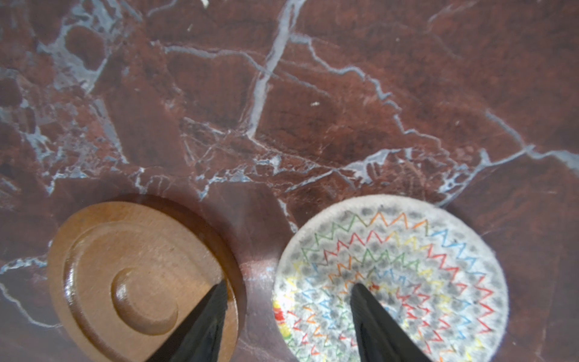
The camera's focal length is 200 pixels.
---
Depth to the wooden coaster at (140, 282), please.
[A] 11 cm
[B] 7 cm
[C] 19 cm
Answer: [A] 11 cm
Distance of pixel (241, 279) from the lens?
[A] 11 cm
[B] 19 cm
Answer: [A] 11 cm
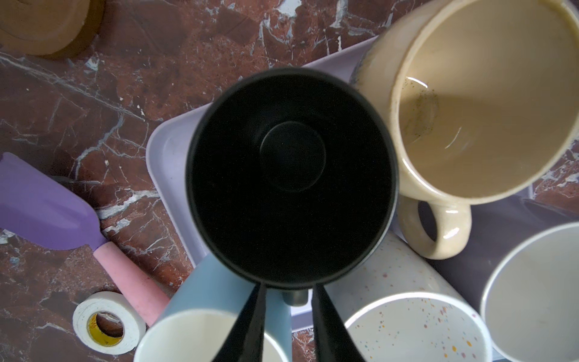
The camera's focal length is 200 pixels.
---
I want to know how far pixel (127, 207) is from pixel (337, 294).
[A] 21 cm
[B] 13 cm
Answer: [A] 21 cm
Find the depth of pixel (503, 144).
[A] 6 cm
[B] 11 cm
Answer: [B] 11 cm
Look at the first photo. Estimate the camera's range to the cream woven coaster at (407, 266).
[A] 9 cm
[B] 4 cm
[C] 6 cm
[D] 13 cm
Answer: [A] 9 cm
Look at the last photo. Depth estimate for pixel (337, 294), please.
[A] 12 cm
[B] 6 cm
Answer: [A] 12 cm
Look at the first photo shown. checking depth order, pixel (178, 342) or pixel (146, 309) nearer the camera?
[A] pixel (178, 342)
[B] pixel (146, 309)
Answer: [A] pixel (178, 342)
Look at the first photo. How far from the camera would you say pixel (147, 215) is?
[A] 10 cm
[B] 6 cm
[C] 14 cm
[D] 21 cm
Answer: [A] 10 cm
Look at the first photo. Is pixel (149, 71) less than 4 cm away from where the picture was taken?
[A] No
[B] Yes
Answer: [A] No
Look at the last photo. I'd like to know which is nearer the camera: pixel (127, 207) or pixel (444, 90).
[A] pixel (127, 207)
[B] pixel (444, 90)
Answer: [B] pixel (444, 90)
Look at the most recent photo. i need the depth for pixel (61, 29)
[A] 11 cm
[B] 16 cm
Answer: [B] 16 cm
